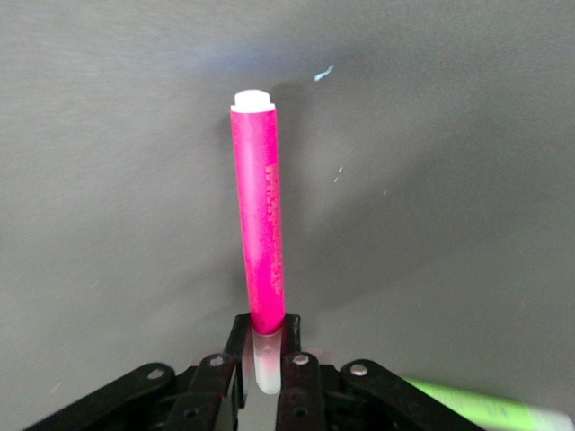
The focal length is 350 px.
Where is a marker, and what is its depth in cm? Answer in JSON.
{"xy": [254, 118], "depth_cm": 11.0}
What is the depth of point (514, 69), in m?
0.143
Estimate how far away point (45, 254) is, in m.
0.163
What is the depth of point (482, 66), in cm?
14.2
